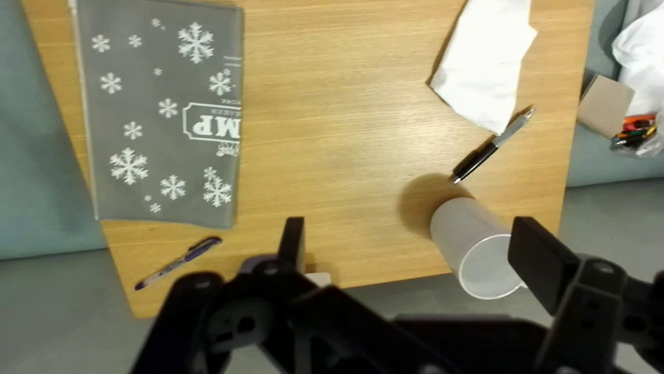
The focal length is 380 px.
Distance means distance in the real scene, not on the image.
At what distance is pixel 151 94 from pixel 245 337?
410 mm

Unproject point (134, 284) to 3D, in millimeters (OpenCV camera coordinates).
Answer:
(-291, 139, 552)

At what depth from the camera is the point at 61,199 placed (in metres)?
0.79

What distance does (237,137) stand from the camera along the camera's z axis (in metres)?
0.47

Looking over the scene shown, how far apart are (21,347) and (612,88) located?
1189 millimetres

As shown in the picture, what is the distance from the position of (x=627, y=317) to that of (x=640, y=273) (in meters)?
0.75

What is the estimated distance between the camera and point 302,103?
18.46 inches

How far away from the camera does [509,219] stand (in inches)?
22.41

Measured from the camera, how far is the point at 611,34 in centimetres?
74.2

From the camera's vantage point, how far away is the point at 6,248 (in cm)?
82.4

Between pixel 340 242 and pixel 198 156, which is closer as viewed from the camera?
pixel 198 156

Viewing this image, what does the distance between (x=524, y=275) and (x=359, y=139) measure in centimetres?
36.4

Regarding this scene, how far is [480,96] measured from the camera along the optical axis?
1.501 feet

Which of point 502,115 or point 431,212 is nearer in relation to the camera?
point 502,115

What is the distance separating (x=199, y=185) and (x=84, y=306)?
17.34 inches

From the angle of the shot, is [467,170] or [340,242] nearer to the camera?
[467,170]

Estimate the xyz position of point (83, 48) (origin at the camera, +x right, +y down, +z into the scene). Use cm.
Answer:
(-27.5, -15.4, 41.6)

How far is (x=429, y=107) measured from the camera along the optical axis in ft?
1.60

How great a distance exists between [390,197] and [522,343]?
0.45 m

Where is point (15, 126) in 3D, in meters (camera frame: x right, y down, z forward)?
(-0.605, -0.118, 0.719)

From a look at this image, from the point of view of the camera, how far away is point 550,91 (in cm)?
49.6

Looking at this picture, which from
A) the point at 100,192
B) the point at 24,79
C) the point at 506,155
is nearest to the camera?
the point at 100,192

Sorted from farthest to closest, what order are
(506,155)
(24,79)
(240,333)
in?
(24,79) → (506,155) → (240,333)
